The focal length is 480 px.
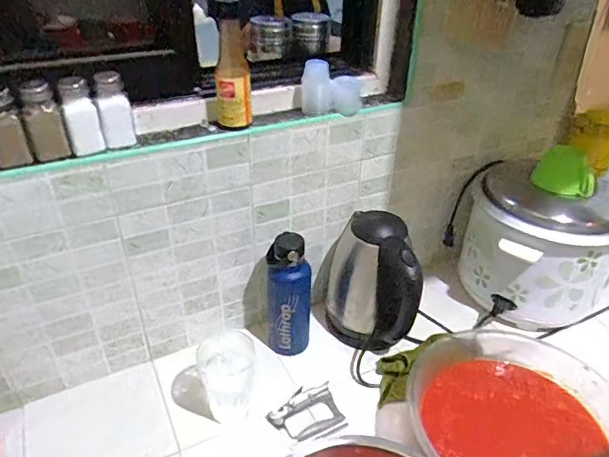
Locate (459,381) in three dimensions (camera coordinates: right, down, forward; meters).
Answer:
(0.233, 0.229, 0.717)

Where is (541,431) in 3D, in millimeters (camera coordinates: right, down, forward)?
(333, 284, 671)

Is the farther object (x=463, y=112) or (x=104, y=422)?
(x=463, y=112)

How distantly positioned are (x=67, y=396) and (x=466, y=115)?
2.785 feet

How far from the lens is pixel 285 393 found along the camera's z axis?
74.5 cm

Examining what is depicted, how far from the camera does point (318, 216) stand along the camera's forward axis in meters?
0.83

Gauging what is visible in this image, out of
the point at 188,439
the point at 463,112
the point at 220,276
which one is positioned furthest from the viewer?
the point at 463,112

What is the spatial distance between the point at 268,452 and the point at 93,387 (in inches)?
12.25

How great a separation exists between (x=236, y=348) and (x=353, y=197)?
1.067 ft

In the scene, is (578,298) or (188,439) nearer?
(188,439)

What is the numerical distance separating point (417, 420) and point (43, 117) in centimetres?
60.4

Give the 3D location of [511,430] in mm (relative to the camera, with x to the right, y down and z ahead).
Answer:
(290, 283, 673)

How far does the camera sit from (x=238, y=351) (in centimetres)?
74.5

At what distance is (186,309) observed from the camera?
2.615 feet

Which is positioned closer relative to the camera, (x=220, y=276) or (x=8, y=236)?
(x=8, y=236)

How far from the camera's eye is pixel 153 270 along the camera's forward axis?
28.79 inches

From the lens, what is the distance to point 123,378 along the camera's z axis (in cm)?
79.5

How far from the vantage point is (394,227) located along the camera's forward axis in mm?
794

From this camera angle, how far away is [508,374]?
737 millimetres

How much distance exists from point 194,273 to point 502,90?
0.61 m

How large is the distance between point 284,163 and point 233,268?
0.653 feet

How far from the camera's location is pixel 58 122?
1.896 ft

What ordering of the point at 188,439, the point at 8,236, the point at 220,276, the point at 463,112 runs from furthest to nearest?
the point at 463,112 > the point at 220,276 > the point at 188,439 > the point at 8,236
